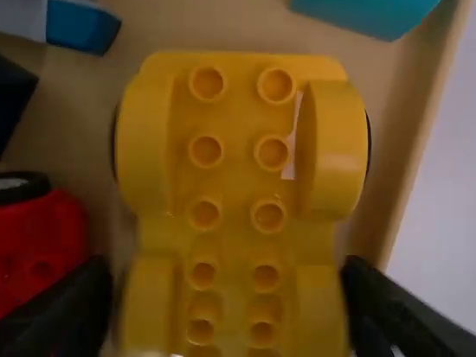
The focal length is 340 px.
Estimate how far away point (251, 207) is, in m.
0.080
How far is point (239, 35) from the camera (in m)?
0.100
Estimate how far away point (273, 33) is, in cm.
10.0
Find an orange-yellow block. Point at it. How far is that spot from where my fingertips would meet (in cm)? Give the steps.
Where the fingertips would meet: at (222, 275), depth ≈ 9.5 cm
Orange-yellow block: at (241, 147), depth ≈ 8.0 cm
Forward = object depth − fingertip depth = 8.0 − 9.5 = -1.5 cm
Right of the fingertips ≈ 0.4 cm
Down from the fingertips ≈ -3.6 cm
Straight-line distance = √(forward² + right² + down²) = √((-1.5)² + 0.4² + (-3.6)²) = 3.9 cm
